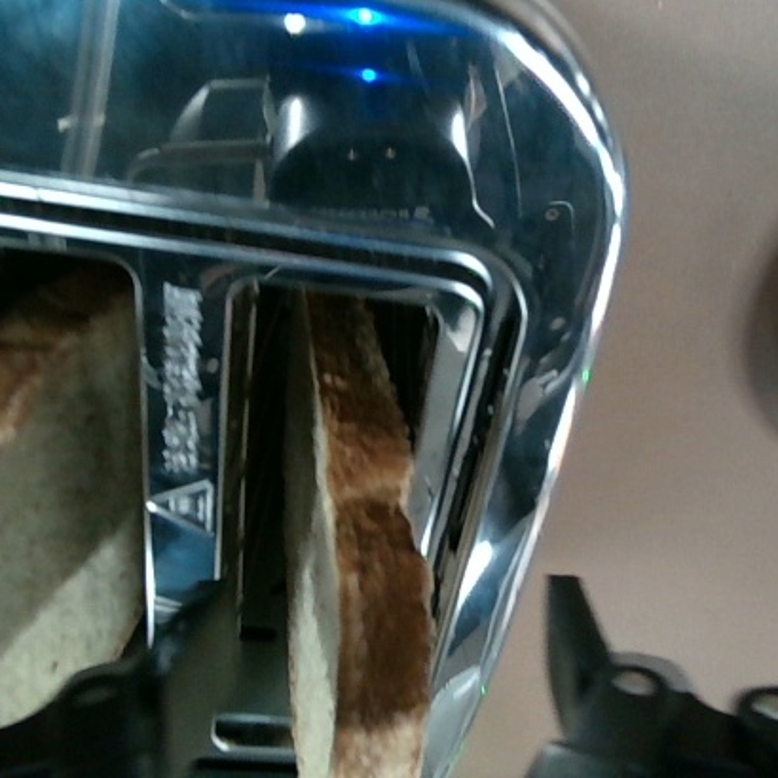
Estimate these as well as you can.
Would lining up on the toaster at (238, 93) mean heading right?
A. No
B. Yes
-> A
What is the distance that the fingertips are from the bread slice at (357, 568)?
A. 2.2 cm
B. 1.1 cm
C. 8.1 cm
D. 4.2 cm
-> D
